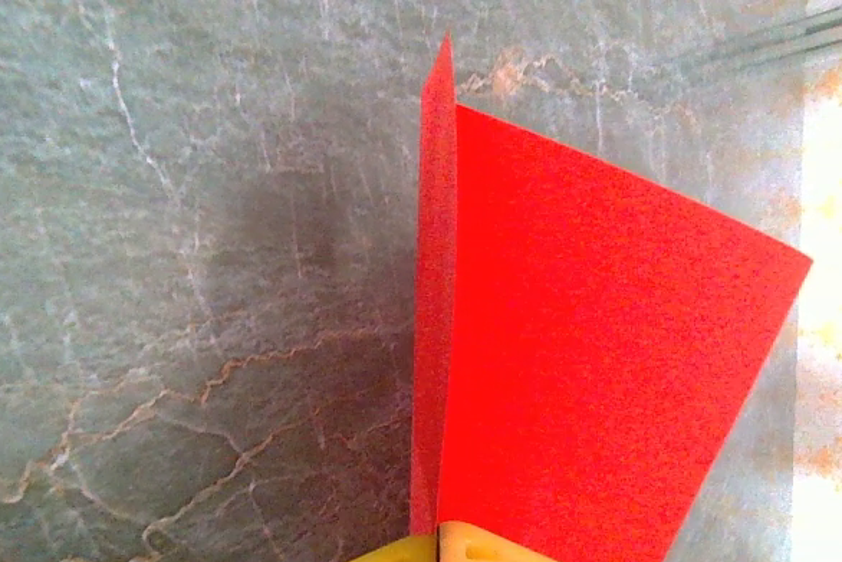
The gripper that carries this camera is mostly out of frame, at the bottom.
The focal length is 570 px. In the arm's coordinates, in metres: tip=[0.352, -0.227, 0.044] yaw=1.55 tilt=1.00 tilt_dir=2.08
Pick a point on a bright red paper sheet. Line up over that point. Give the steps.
Bright red paper sheet: at (602, 324)
Where the gripper would land: (327, 521)
Gap right in the image ~ 0.034 m
Gap up in the image ~ 0.039 m
Image right, in the arm's axes = (cos(yaw), sin(yaw)) = (cos(1.55), sin(1.55)) = (0.021, 1.000)
Image up, in the arm's axes = (-sin(yaw), cos(yaw)) = (-1.000, 0.021)
Move = gap right * image right + gap up * image up = 0.034 * (0.021, 1.000) + 0.039 * (-1.000, 0.021) = (-0.038, 0.035) m
Target = tip + move = (0.352, -0.227) + (-0.038, 0.035) = (0.314, -0.192) m
Length of the move = sqrt((-0.038)**2 + 0.035**2) = 0.052 m
Lined up already (within 0.02 m)? 0.052 >= 0.02, so no
